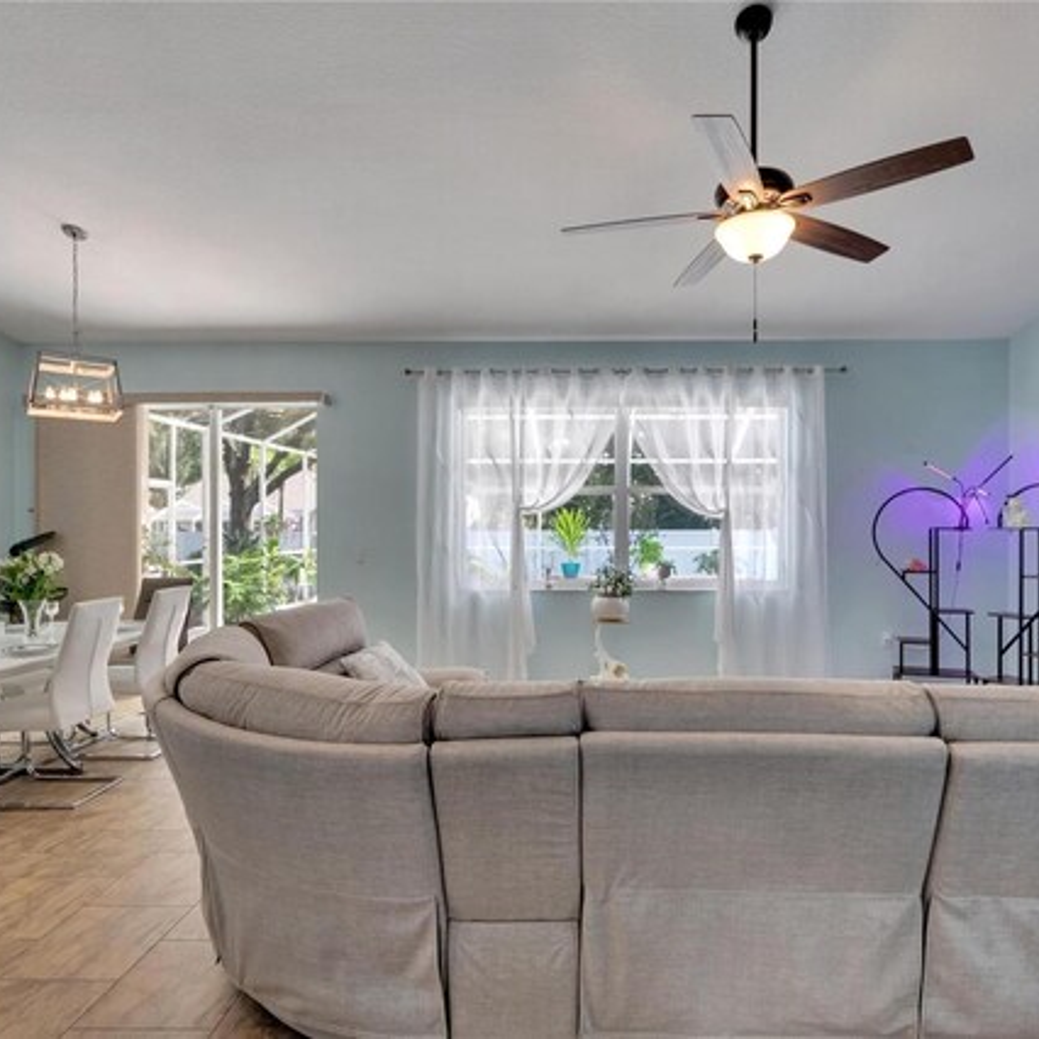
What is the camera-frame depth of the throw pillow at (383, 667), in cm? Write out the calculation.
Edges: (341, 667), (424, 677)
Real span across the line of sight ≈ 32.7 cm
Apparent span = √((424 - 341)² + (677 - 667)²) = 84 px
Focal length ≈ 660 px
Distance = focal length × real span / apparent span = 660 × 32.7 / 84 = 256.9 cm
